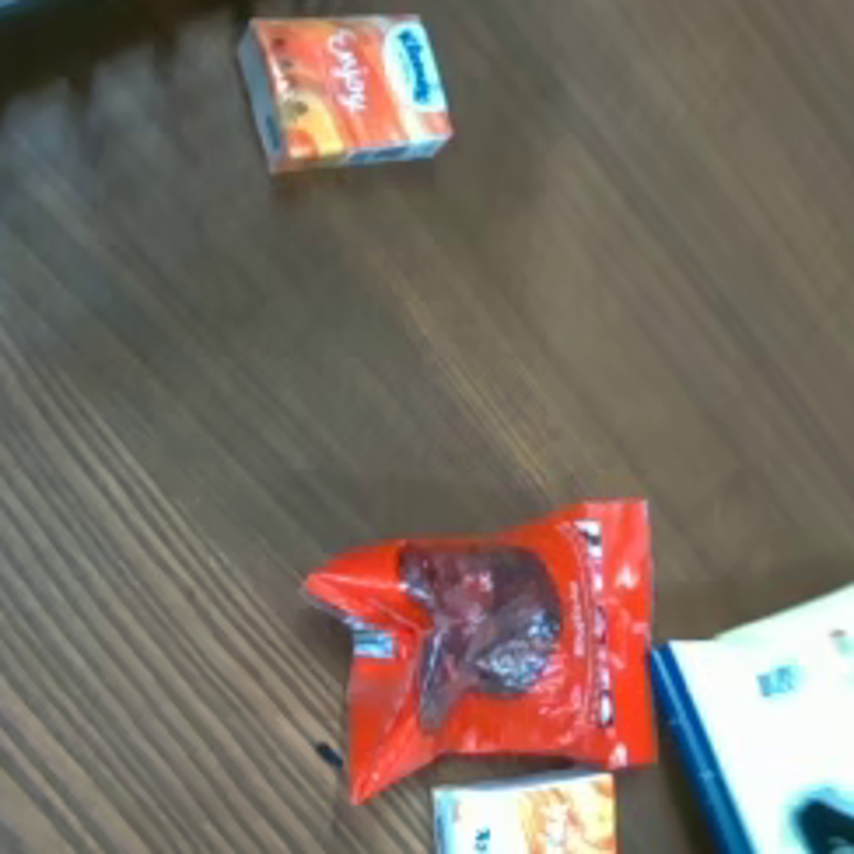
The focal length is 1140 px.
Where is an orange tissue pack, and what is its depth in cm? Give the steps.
Location: (341, 71)
Edge pixels: (249, 97), (437, 79)
Span in pixels = √((437 - 249)² + (97 - 79)²) = 189 px
Real span ≈ 7.5 cm
Distance from the camera = focal length × real span / span in pixels = 1140 × 7.5 / 189 = 45.2 cm
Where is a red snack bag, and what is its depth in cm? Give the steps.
Location: (495, 624)
Edge pixels: (475, 542), (501, 750)
Span in pixels = √((501 - 475)² + (750 - 542)²) = 210 px
Real span ≈ 8.3 cm
Distance from the camera = focal length × real span / span in pixels = 1140 × 8.3 / 210 = 45.1 cm
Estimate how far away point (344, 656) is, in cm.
44.4
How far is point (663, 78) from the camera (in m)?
0.56
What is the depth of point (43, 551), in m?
0.39
